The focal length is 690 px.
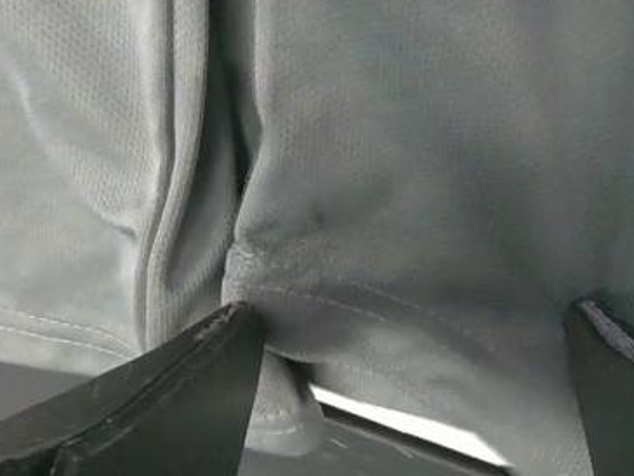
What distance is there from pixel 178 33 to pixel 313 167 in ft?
0.118

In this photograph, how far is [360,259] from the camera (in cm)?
14.7

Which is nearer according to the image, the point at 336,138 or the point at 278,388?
the point at 336,138

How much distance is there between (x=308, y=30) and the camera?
124 mm

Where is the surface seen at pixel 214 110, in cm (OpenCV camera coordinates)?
(-2.0, -2.6, 14.4)

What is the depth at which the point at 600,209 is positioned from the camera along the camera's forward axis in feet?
0.406

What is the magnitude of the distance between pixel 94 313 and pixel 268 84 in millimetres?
96

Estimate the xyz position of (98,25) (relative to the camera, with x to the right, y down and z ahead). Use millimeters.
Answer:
(-43, -43, 144)

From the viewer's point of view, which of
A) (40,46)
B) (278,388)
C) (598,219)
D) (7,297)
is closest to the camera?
(598,219)

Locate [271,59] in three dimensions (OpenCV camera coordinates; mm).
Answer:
(-8, -33, 128)

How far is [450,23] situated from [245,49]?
41 mm

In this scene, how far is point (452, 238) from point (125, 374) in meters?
0.067

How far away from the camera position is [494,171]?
0.129 m

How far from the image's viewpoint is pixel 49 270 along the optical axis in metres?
0.194

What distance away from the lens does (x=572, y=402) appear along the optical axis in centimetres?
14.5

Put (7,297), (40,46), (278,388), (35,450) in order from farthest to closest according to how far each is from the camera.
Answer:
(7,297) → (278,388) → (40,46) → (35,450)

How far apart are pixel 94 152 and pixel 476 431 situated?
108 millimetres

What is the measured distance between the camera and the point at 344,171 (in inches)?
5.38

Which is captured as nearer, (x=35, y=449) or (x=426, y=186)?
(x=35, y=449)

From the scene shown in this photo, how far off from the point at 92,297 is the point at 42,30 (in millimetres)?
74

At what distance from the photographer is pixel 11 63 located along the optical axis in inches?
6.24

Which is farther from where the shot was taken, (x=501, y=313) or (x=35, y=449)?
(x=501, y=313)

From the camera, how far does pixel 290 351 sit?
162 mm
